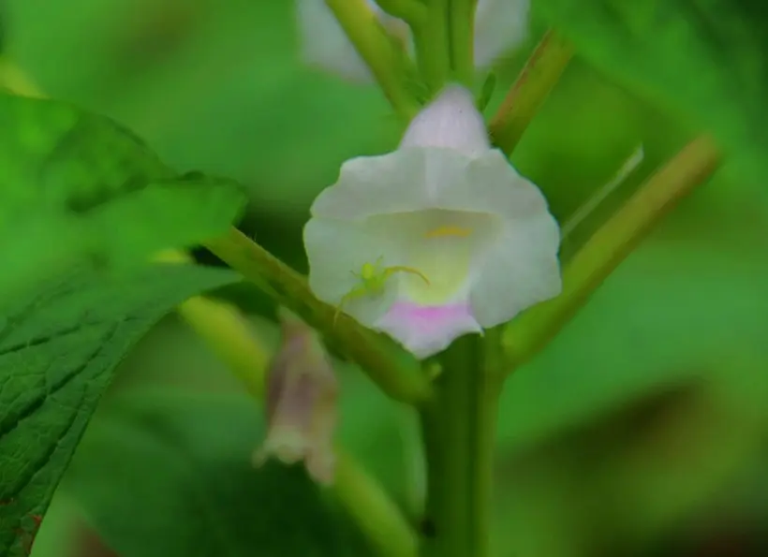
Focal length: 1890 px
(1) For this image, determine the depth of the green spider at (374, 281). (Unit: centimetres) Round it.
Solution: About 18 cm
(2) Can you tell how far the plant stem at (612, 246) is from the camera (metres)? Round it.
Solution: About 0.20 m
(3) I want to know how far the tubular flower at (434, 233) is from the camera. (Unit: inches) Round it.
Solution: About 7 in
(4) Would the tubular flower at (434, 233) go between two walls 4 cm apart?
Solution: Yes
